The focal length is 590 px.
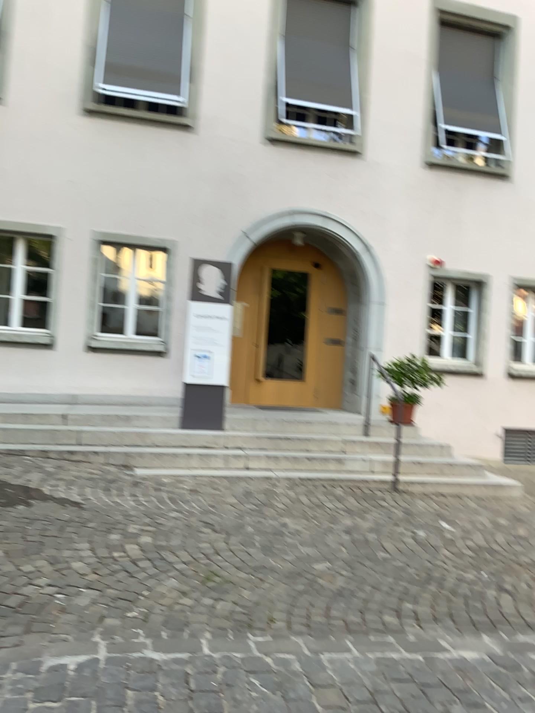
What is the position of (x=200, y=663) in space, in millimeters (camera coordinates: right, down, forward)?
(-283, 1352, 2553)

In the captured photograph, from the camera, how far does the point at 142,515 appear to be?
4.54m

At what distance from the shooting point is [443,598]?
3.50 metres

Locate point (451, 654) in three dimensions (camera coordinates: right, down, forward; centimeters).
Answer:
(88, 145, 282)

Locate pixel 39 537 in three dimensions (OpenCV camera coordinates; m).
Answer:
(-1.48, 1.23, 3.85)

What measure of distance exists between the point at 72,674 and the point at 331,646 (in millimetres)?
1173

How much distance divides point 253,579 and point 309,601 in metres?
0.40

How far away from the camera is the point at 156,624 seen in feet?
9.56

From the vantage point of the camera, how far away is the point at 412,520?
16.1ft

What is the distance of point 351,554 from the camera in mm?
4098

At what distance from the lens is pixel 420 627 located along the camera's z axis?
311cm

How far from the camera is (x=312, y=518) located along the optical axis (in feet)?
15.8

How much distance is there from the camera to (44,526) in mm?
4059

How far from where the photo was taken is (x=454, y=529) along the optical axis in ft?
15.8
